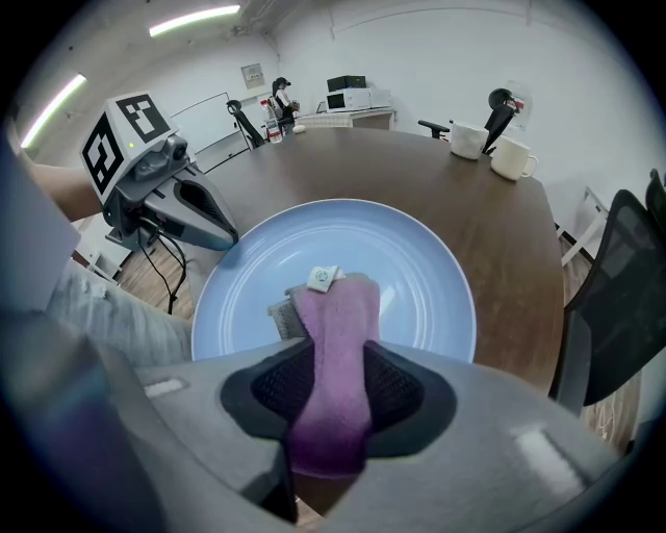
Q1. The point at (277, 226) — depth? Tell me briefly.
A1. The point at (277, 226) appears at a camera distance of 20 cm.

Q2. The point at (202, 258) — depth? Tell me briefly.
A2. The point at (202, 258) appears at a camera distance of 23 cm.

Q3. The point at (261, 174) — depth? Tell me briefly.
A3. The point at (261, 174) appears at a camera distance of 41 cm.

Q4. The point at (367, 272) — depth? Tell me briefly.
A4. The point at (367, 272) appears at a camera distance of 16 cm.

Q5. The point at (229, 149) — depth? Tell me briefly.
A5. The point at (229, 149) appears at a camera distance of 268 cm.

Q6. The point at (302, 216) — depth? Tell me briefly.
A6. The point at (302, 216) appears at a camera distance of 21 cm.

